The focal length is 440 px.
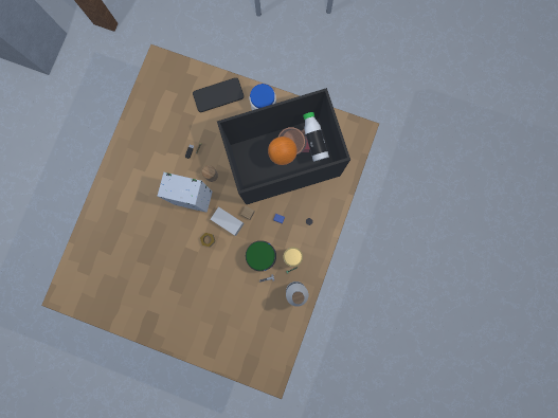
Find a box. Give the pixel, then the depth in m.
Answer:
[184, 192], 1.163 m

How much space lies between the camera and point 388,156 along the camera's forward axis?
229.1 centimetres

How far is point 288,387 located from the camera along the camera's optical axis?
2160 mm

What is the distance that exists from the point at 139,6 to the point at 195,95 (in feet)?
4.54

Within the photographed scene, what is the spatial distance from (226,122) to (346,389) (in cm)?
157.7

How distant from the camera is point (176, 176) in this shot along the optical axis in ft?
3.83

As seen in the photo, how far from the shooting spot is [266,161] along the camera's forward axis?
134.7 cm

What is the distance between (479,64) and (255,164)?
64.49 inches

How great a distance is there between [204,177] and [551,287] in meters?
1.89

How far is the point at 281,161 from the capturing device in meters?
1.18

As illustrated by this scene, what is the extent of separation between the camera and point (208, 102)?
1.37m

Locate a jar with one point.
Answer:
(261, 255)

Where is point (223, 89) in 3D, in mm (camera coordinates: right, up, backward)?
(-172, 373, -1371)

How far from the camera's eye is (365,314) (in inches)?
86.45

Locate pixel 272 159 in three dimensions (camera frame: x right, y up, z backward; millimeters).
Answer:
(-17, 134, -1181)

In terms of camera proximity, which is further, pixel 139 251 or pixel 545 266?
pixel 545 266

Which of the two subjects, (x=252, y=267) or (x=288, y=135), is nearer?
(x=252, y=267)

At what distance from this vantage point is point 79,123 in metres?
2.34

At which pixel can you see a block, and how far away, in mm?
(227,221), 1289 mm
